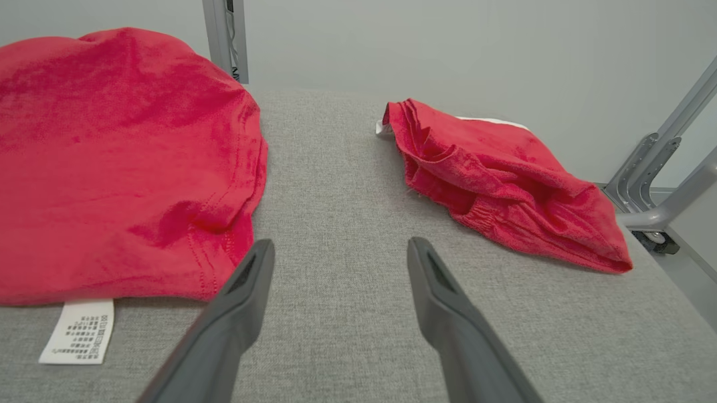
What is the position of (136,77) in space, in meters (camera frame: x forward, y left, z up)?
(0.240, 0.167, 0.094)

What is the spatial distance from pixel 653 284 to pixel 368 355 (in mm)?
222

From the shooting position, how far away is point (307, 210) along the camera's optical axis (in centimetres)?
21.0

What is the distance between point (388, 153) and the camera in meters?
0.286

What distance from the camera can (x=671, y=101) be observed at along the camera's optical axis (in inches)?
30.67

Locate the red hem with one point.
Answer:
(75, 166)

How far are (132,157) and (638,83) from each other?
0.951 m

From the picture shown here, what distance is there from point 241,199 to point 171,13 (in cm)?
54.5

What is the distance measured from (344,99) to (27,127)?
0.915 feet

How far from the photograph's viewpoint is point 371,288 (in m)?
0.173

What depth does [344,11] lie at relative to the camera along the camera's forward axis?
0.595 m

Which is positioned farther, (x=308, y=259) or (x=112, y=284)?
(x=308, y=259)

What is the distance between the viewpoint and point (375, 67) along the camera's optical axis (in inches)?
26.11

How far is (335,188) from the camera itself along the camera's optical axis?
23.2cm

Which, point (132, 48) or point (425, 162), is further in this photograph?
point (132, 48)

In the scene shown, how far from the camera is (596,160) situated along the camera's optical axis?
2.851ft

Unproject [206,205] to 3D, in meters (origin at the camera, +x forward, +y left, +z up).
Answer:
(0.174, 0.083, -0.002)

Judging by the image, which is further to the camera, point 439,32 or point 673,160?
point 673,160
